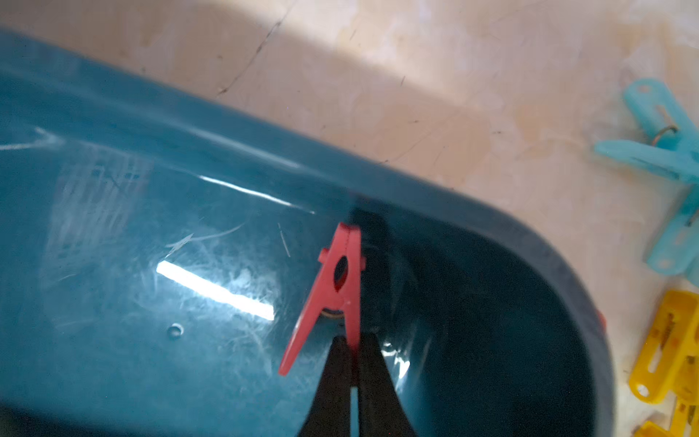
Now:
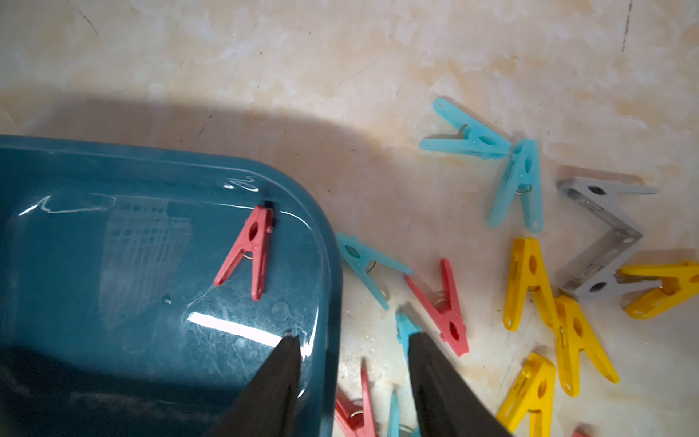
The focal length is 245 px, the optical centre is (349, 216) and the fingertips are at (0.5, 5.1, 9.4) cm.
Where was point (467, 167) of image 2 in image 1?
[641, 188]
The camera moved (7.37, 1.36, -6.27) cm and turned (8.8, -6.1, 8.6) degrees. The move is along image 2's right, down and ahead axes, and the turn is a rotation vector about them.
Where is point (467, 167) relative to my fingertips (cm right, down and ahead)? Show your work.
In image 1: (641, 188)
Lens distortion: small
Without the rotation = (641, 188) rotated by (-8.8, 6.1, -8.6) degrees = (700, 173)
Shift in x = 700 - 467 = 233 px
Pixels from centre = 700 - 349 = 351 px
Depth = (focal length * move right - pixels from centre * move ahead) / shift = (245 * 7.37 - 351 * (-6.27)) / 233 = (1805.65 - (-2200.77)) / 233 = 4006.42 / 233 = 17.2 cm
Right of the camera ~ 8.3 cm
Down from the camera ~ -3.2 cm
From the fingertips = (right, down, depth) - fingertips = (8.3, -3.2, 17.2) - (0.5, 5.1, 9.4) = (7.8, -8.3, 7.8) cm
If I closed now, would that point be between the fingertips? no
